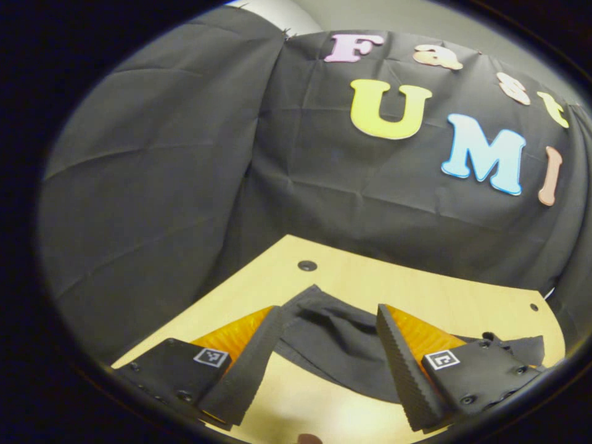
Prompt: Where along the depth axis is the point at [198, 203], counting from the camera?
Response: 953 mm

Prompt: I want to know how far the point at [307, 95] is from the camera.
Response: 812 mm

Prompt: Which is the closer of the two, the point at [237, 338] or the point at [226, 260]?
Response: The point at [237, 338]

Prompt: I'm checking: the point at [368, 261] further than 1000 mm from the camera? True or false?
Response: False

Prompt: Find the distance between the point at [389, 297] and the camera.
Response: 454 mm

